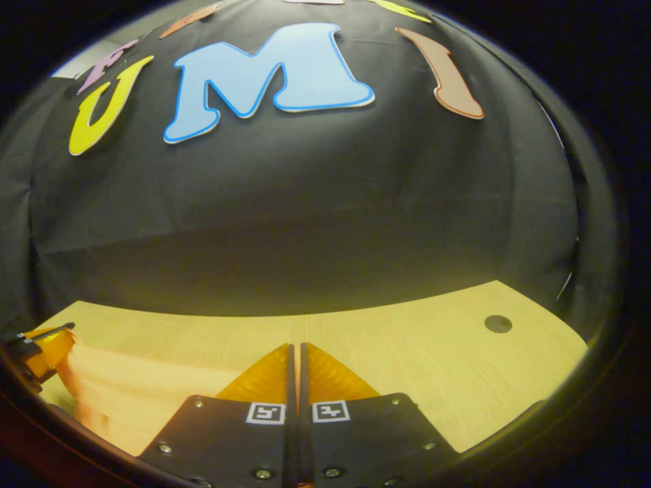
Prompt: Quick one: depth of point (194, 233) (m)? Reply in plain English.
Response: The range from the camera to point (194, 233) is 0.28 meters.

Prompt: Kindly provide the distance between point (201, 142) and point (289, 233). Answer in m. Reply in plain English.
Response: The straight-line distance between point (201, 142) and point (289, 233) is 0.21 meters.

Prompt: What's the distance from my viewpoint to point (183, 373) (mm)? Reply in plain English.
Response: Relative to the camera, point (183, 373) sits at a depth of 181 millimeters.

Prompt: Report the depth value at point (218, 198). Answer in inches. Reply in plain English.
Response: Relative to the camera, point (218, 198) sits at a depth of 11 inches.

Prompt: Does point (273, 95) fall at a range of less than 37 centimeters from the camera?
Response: yep

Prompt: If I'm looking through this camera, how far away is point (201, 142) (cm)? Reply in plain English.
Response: Measured from the camera, point (201, 142) is 25 centimeters away.

